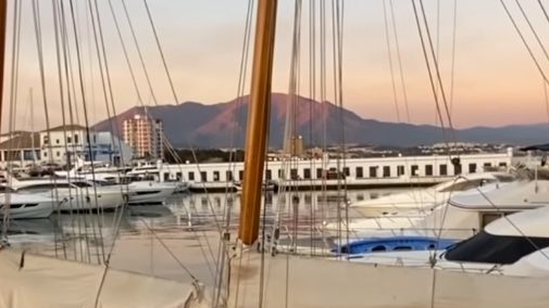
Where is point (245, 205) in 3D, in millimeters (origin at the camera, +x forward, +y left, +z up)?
(7019, 285, -504)

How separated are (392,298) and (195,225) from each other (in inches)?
1344

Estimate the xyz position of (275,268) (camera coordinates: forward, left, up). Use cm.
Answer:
(674, -1, -108)

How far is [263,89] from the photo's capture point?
7.12 meters

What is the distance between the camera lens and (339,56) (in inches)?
392

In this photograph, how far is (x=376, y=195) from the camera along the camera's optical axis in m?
64.3

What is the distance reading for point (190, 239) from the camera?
33.0 meters

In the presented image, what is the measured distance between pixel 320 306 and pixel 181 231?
30.8 m

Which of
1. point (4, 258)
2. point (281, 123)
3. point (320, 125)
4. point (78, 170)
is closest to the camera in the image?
point (4, 258)

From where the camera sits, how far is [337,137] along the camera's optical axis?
1165 cm

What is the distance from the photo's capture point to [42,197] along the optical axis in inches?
1845

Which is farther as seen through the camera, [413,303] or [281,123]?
[281,123]

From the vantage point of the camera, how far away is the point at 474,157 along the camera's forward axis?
248ft

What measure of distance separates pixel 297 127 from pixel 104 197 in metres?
40.1

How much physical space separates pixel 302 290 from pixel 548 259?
20.8 feet

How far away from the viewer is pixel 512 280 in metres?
6.51

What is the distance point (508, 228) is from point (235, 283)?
33.6 feet

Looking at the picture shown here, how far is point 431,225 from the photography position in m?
23.2

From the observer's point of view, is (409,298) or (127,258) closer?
(409,298)

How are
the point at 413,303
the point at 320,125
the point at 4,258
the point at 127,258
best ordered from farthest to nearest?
the point at 127,258 → the point at 320,125 → the point at 4,258 → the point at 413,303

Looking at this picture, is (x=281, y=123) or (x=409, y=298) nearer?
(x=409, y=298)

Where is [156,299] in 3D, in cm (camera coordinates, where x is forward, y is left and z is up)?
(712, 118, -145)

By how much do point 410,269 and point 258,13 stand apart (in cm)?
287
